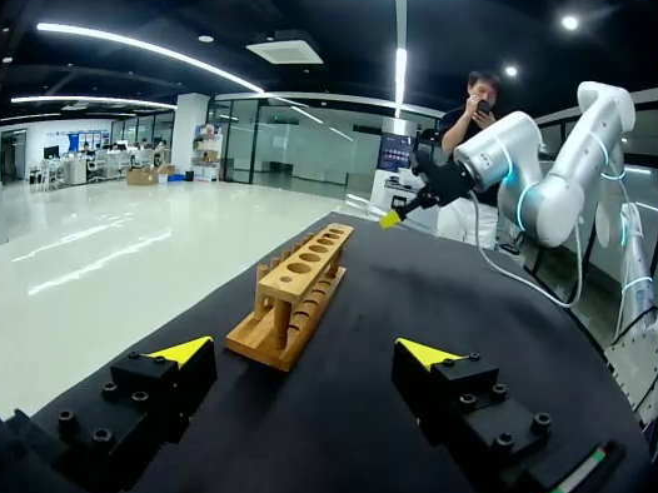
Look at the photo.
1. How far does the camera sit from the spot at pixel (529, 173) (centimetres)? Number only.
37.2
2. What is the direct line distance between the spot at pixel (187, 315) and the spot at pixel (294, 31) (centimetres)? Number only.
417.2
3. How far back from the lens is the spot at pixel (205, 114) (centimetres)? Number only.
572.1
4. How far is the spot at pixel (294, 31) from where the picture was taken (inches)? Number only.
113.8
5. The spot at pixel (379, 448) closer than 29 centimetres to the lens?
Yep.
